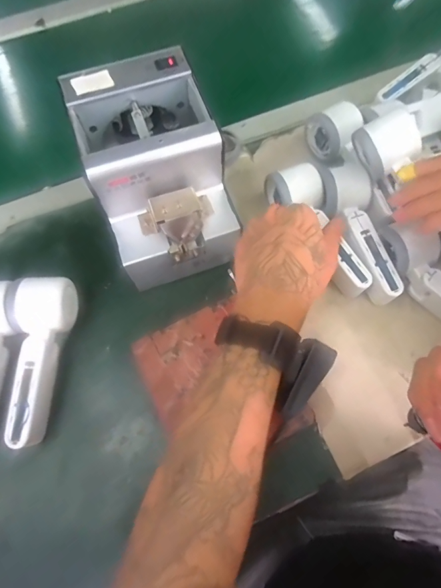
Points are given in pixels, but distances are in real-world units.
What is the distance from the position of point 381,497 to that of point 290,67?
182.1 cm

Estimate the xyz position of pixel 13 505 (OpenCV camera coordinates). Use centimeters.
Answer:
(-20.0, 20.4, 36.3)

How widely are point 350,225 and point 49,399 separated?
1.182ft

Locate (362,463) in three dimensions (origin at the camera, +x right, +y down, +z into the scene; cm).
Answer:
(13.8, 16.5, 36.5)

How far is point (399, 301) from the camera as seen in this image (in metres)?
0.42

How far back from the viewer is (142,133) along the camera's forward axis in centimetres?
35.0

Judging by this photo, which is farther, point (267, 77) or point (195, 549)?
point (267, 77)

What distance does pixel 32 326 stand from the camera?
1.234 feet

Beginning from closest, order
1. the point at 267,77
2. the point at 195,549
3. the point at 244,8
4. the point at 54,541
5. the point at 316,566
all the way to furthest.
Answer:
the point at 195,549 < the point at 54,541 < the point at 316,566 < the point at 244,8 < the point at 267,77

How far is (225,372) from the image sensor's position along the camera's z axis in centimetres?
28.2

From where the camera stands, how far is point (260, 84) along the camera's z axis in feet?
5.89

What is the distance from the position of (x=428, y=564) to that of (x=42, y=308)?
1.604 feet

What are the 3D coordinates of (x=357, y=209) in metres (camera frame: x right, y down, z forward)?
(0.153, -0.095, 0.419)

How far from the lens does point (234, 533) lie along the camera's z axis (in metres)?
0.24

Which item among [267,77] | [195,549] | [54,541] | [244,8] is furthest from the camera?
[267,77]

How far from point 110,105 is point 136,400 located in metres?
0.29

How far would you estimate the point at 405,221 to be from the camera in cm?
35.2

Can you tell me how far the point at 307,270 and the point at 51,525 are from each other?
34.2 cm

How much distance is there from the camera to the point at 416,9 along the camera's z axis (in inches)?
32.52

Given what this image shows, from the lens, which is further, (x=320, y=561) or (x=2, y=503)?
(x=320, y=561)

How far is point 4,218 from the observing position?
46.2 centimetres

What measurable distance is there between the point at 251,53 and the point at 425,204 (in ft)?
5.57
